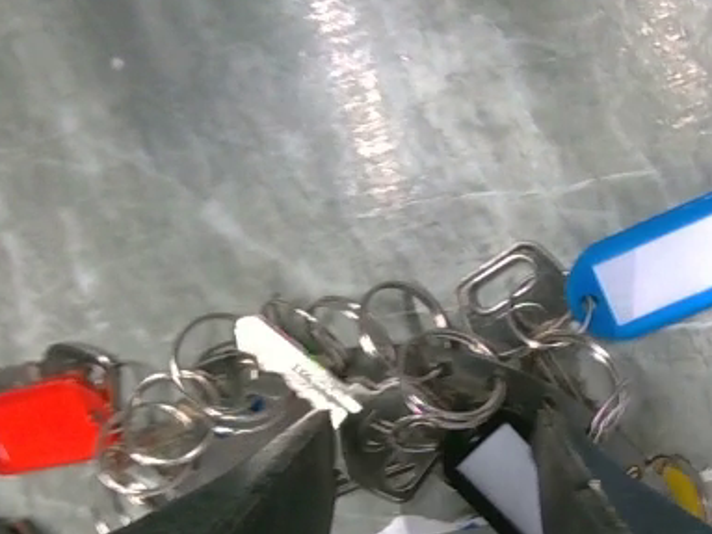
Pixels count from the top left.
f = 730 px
1. Nudging the red key seen at x=28, y=425 sideways with fingers on its left side in the camera's view: away from the gripper or toward the gripper?
Toward the gripper.
2. If you scatter-plot the objects' pixel coordinates on matplotlib's default y-up axes without inverting them, which of the blue-tagged key seen at x=685, y=255 or the black-tagged key seen at x=502, y=477 is plotted lower?
The blue-tagged key.
3. Once the picture is given a quarter turn to the right, is the black-tagged key seen at x=502, y=477 positioned lower or higher than the blue-tagged key seen at x=685, y=255?
Higher.
4. Slicing the image top to bottom at a point between the blue-tagged key seen at x=685, y=255 and the red key seen at x=28, y=425, would the blue-tagged key seen at x=685, y=255 be in the left or right half?
Right.
